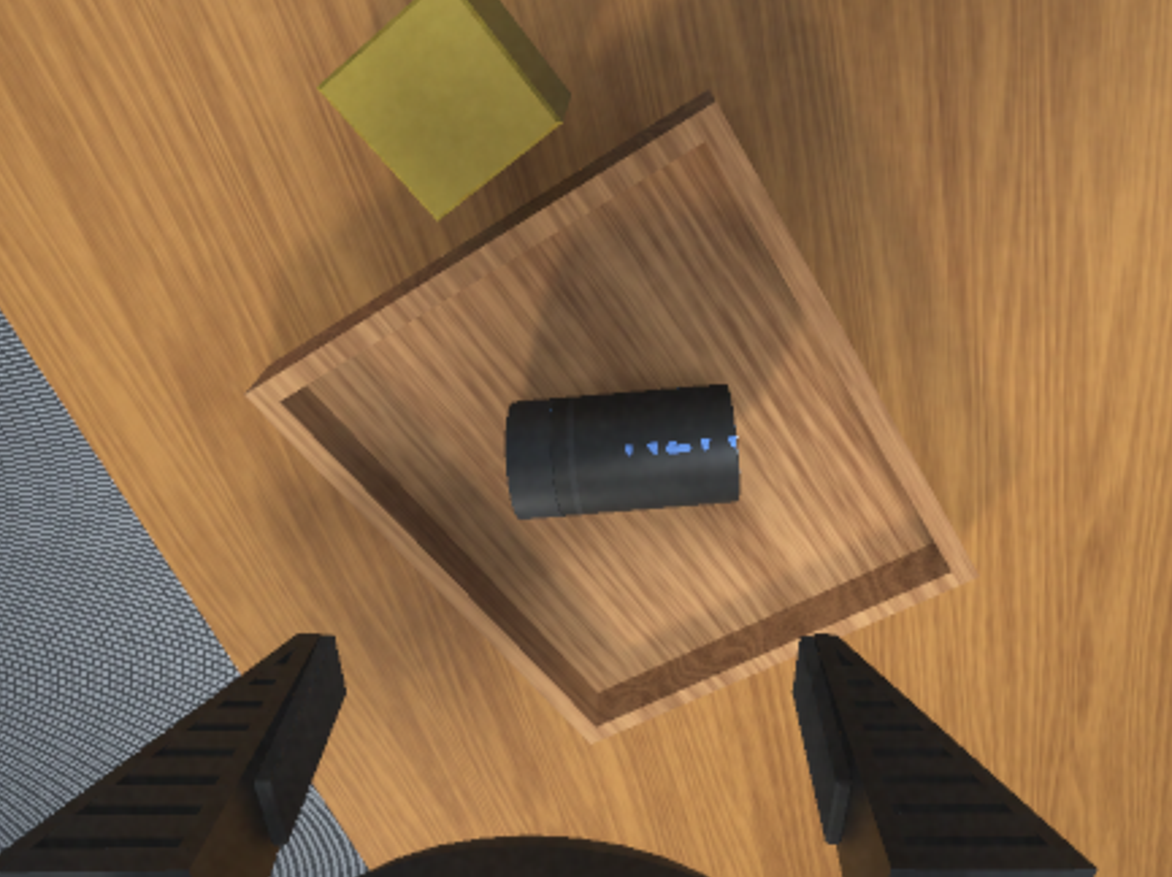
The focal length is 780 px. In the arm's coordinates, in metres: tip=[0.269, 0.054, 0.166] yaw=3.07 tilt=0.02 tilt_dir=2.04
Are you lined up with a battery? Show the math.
Battery: at (621, 453)
Spot straight below the gripper: (586, 426)
Offset right in the image: about 0.009 m
Offset up in the image: about -0.004 m
Image right, in the arm's axes = (cos(yaw), sin(yaw)) = (cos(3.07), sin(3.07)) = (-0.997, 0.072)
Image up, in the arm's axes = (-sin(yaw), cos(yaw)) = (-0.072, -0.997)
Move = offset right * image right + offset up * image up = 0.009 * (-0.997, 0.072) + (-0.004) * (-0.072, -0.997) = (-0.009, 0.005) m
New position = tip + move = (0.269, 0.054) + (-0.009, 0.005) = (0.260, 0.059) m
Length of the move = sqrt((-0.009)^2 + 0.005^2) = 0.010 m
Lined up (within 0.02 m)? 0.010 < 0.02, so yes
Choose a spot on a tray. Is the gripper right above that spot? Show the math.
Tray: at (607, 328)
Spot straight below the gripper: (586, 426)
Offset right in the image: about 0.006 m
Offset up in the image: about 0.016 m
Image right, in the arm's axes = (cos(yaw), sin(yaw)) = (cos(3.07), sin(3.07)) = (-0.997, 0.072)
Image up, in the arm's axes = (-sin(yaw), cos(yaw)) = (-0.072, -0.997)
Move = offset right * image right + offset up * image up = 0.006 * (-0.997, 0.072) + 0.016 * (-0.072, -0.997) = (-0.007, -0.016) m
New position = tip + move = (0.269, 0.054) + (-0.007, -0.016) = (0.262, 0.038) m
Length of the move = sqrt((-0.007)^2 + (-0.016)^2) = 0.017 m
Lined up (within 0.02 m)? 0.017 < 0.02, so yes
